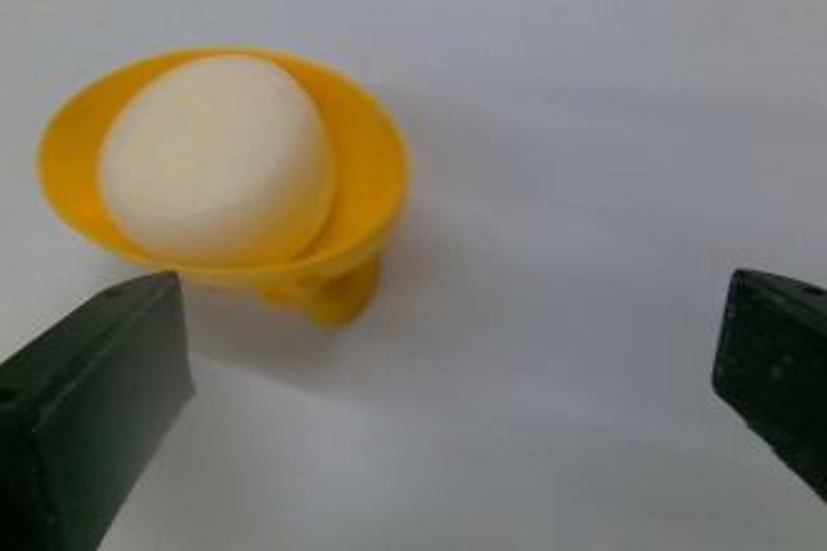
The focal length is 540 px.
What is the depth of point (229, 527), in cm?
16.4
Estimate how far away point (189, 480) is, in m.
0.17
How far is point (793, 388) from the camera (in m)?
0.07
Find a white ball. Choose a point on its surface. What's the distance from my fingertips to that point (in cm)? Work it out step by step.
Where the fingertips would meet: pixel (441, 284), depth ~ 11.2 cm
White ball: pixel (214, 172), depth ~ 14.4 cm
Ahead = object depth - fingertip depth = 14.4 - 11.2 = 3.2 cm
Right of the fingertips ~ -5.8 cm
Down from the fingertips ~ -2.8 cm
Distance = sqrt(ahead**2 + right**2 + down**2) = sqrt(3.2**2 + (-5.8)**2 + (-2.8)**2) = 7.2 cm
